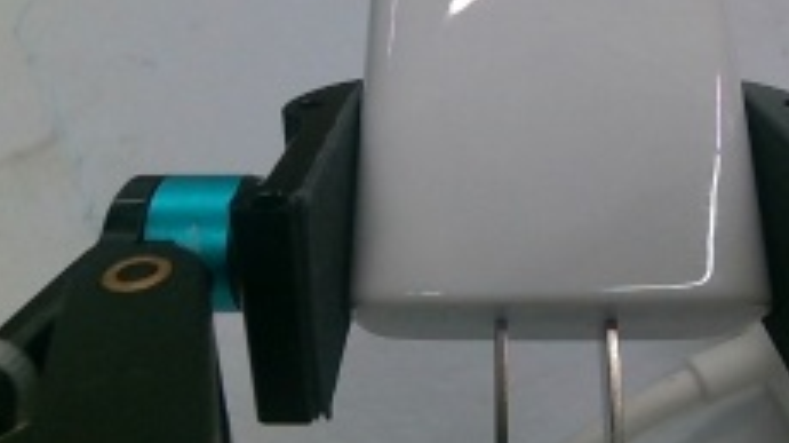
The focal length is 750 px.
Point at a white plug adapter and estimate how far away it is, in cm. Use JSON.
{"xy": [557, 207], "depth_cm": 9.3}
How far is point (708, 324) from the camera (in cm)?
9.0
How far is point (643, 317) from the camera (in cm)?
8.9
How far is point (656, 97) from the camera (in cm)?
9.8
